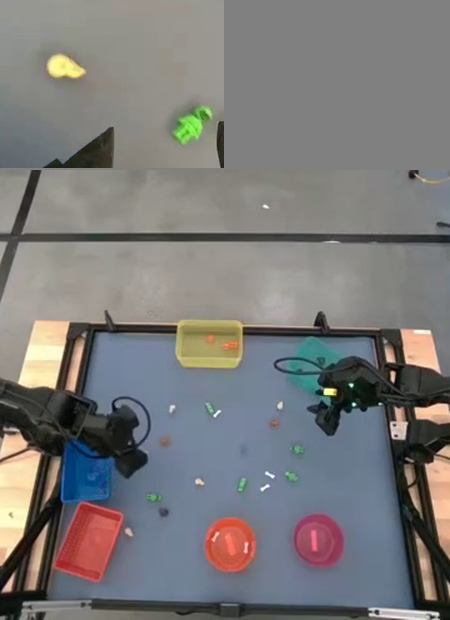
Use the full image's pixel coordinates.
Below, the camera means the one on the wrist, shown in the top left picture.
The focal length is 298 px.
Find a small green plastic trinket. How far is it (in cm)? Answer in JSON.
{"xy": [188, 126], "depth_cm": 23.3}
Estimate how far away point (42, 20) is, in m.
0.199
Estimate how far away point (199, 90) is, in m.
0.245
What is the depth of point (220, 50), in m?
0.246
